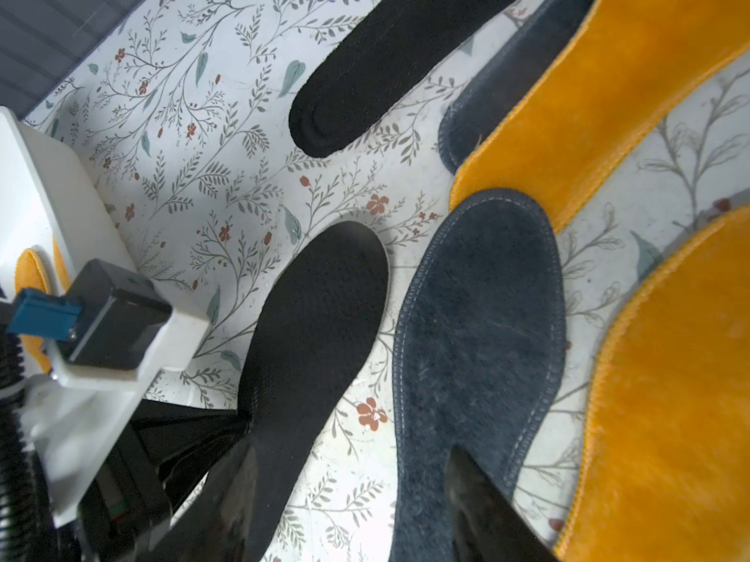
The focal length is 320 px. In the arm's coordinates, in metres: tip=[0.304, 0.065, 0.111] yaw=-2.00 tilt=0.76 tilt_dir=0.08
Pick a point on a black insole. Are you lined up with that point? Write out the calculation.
Black insole: at (410, 32)
Going straight down, the gripper lands at: (426, 409)
Gap right in the picture: about -0.001 m
Gap up in the picture: about 0.221 m
Picture right, in the arm's axes = (cos(yaw), sin(yaw)) = (cos(-2.00), sin(-2.00)) = (-0.416, -0.909)
Picture up, in the arm's axes = (-sin(yaw), cos(yaw)) = (0.909, -0.416)
Move = gap right * picture right + gap up * picture up = -0.001 * (-0.416, -0.909) + 0.221 * (0.909, -0.416) = (0.201, -0.091) m
Target = tip + move = (0.304, 0.065) + (0.201, -0.091) = (0.505, -0.026) m
Length of the move = sqrt(0.201^2 + (-0.091)^2) = 0.221 m
Lined up (within 0.02 m)? 0.221 >= 0.02, so no
